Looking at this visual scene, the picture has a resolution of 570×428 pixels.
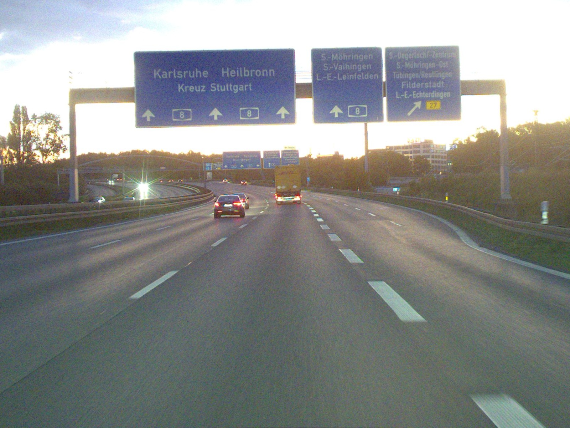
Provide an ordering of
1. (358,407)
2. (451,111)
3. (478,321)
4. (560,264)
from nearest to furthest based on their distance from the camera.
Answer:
(358,407), (478,321), (560,264), (451,111)

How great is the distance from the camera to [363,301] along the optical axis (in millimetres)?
17690

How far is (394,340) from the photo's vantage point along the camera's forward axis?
12.8 m

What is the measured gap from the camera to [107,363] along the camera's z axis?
37.0 ft

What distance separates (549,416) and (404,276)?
1412 cm

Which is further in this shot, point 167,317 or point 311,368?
point 167,317

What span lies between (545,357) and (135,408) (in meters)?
4.56

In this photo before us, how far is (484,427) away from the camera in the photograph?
325 inches

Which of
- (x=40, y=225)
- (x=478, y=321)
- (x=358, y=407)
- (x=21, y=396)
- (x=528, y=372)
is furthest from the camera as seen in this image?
(x=40, y=225)

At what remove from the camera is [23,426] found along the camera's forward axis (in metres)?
8.21

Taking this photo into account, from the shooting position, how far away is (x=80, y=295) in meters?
18.8

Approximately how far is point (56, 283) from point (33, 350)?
9487mm

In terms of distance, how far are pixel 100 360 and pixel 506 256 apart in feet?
62.5

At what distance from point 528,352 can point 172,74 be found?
57.9 meters

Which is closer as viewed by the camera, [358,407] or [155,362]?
[358,407]

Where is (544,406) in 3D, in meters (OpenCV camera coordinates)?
(1.91, 1.40, 8.93)

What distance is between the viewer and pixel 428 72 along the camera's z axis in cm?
6838

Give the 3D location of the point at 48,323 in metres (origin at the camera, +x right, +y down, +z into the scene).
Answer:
(-2.90, 1.33, 14.99)

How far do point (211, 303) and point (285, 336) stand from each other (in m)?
4.06

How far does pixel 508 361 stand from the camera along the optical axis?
11.3 meters

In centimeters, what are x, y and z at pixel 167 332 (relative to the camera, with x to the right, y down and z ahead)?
(-132, 132, 1374)

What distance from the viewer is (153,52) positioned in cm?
6846

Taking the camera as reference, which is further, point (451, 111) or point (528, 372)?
point (451, 111)
